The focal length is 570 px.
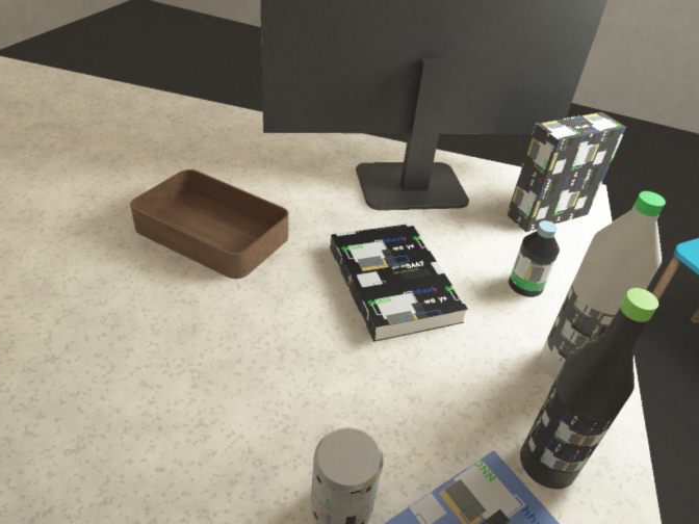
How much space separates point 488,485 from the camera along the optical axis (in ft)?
2.236

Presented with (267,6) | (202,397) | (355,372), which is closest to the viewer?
(202,397)

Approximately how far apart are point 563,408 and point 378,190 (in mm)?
653

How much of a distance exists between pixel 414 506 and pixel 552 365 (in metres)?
0.316

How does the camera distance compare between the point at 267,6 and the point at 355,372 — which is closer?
the point at 355,372

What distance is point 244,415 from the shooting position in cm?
75.7

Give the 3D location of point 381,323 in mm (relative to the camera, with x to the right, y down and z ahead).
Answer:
(48, 93, 856)

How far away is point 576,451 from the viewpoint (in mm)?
649

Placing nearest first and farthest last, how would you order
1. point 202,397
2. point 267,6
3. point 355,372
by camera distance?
point 202,397, point 355,372, point 267,6

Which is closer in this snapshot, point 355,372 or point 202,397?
point 202,397

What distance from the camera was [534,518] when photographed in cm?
65.4

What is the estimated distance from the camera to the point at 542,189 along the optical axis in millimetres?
1053

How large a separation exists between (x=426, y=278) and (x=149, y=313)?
43.9 cm

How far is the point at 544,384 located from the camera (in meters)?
0.832

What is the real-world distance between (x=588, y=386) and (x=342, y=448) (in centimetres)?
26.9

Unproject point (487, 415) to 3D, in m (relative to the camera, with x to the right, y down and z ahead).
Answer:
(0.192, 0.214, 0.783)

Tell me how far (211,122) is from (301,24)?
18.44 inches

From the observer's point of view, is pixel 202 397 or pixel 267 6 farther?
pixel 267 6

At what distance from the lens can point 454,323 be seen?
911mm

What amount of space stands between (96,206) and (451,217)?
2.207 ft

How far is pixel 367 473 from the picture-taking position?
1.928ft

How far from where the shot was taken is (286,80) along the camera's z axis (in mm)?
1012

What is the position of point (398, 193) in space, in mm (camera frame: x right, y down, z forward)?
(102, -140, 1168)
